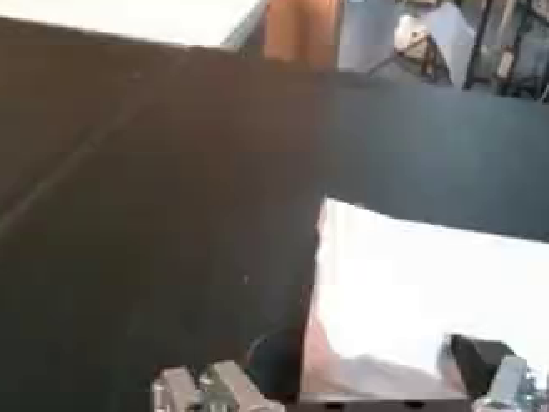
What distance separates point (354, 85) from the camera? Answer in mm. 565 millimetres.
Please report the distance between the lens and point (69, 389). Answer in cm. 22.2 centimetres.
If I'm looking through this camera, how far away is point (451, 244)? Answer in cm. 30.0 centimetres.
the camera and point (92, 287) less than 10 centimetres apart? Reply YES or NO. NO.
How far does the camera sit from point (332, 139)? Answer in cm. 44.8 centimetres.
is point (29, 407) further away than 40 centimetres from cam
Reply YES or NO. NO.
